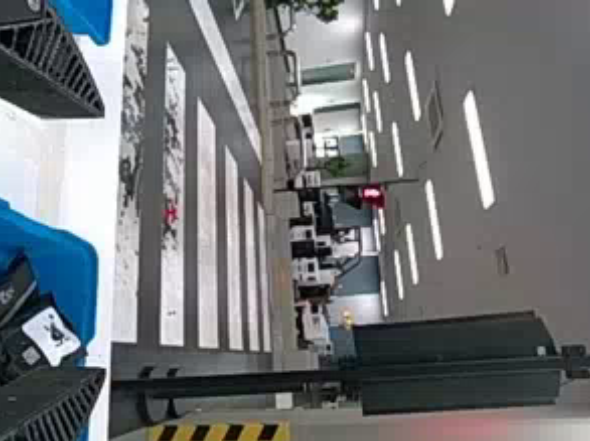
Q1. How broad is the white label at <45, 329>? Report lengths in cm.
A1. 3.3

